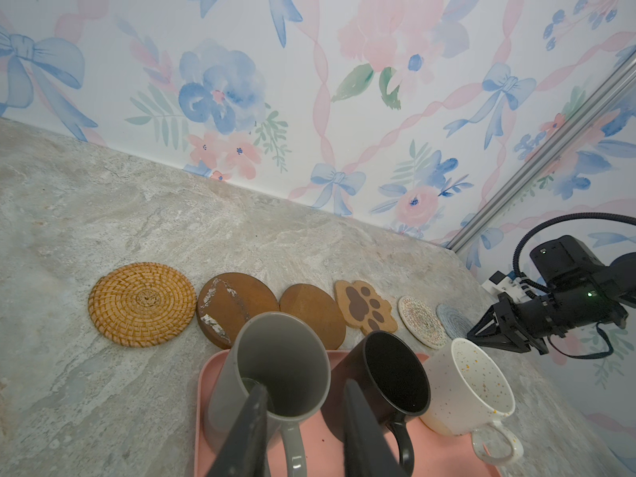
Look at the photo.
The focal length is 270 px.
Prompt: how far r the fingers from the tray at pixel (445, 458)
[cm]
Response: Approx. 37.0 centimetres

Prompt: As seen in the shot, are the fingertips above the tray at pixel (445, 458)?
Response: Yes

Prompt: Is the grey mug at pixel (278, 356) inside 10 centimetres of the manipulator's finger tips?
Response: No

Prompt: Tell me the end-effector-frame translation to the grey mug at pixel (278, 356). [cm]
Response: Left 1.9 centimetres, down 12.1 centimetres, forward 12.7 centimetres

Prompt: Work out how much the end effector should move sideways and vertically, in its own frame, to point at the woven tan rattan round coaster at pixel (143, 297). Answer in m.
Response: Left 0.178 metres, down 0.100 metres

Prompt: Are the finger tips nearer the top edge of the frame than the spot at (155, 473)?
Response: Yes

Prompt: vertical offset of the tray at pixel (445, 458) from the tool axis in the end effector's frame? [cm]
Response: Down 29.2 centimetres

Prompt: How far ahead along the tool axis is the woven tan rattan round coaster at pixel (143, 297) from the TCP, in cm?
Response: Approx. 19.1 centimetres

